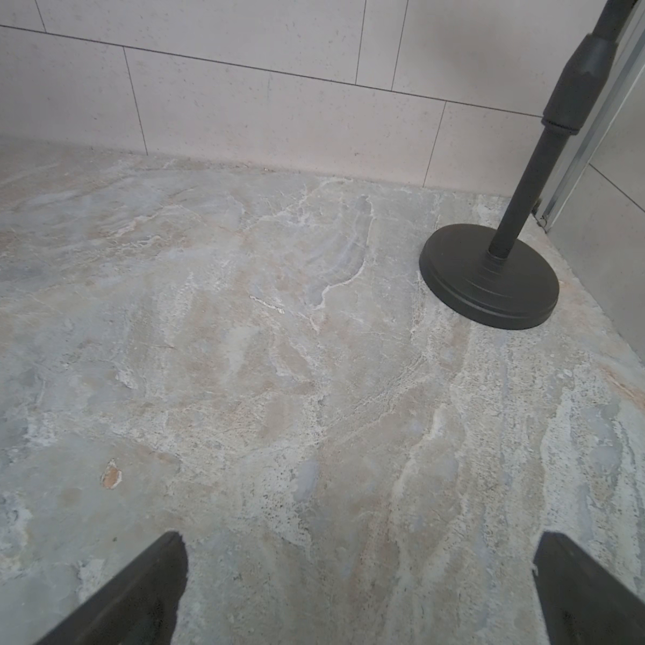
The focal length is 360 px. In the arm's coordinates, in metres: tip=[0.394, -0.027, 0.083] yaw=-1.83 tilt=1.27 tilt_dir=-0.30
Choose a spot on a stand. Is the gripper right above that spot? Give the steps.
Stand: pixel (489, 279)
Going straight down, the gripper lands at: (337, 607)
Gap right in the image ≈ 0.103 m
Gap up in the image ≈ 0.195 m
Image right, in the arm's axes = (cos(yaw), sin(yaw)) = (cos(-1.83), sin(-1.83)) = (-0.256, -0.967)
Image up, in the arm's axes = (-sin(yaw), cos(yaw)) = (0.967, -0.256)
Move = gap right * image right + gap up * image up = 0.103 * (-0.256, -0.967) + 0.195 * (0.967, -0.256) = (0.162, -0.150) m
Target = tip + move = (0.394, -0.027) + (0.162, -0.150) = (0.556, -0.177) m
Distance to move = sqrt(0.162^2 + (-0.150)^2) = 0.221 m
Lined up (within 0.02 m)? 0.221 >= 0.02, so no
